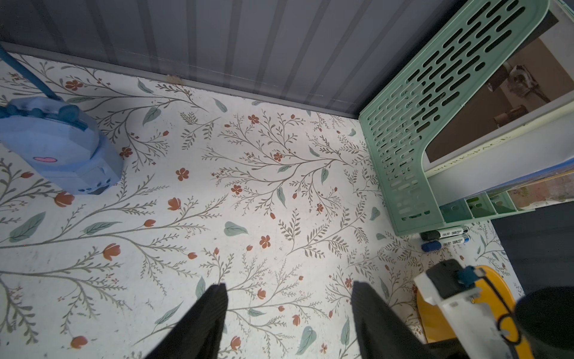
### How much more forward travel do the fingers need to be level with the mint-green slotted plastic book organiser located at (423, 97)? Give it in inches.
11.0 in.

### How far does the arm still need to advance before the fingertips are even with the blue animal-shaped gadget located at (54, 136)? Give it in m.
0.090 m.

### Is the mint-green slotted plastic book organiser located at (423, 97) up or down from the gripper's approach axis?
Up.

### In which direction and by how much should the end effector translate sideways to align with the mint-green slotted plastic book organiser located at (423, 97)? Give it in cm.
Right by 22.1 cm.

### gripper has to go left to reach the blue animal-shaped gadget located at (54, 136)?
Yes.

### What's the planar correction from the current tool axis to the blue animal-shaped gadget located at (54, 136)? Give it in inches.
Left by 7.0 in, then up by 1.8 in.

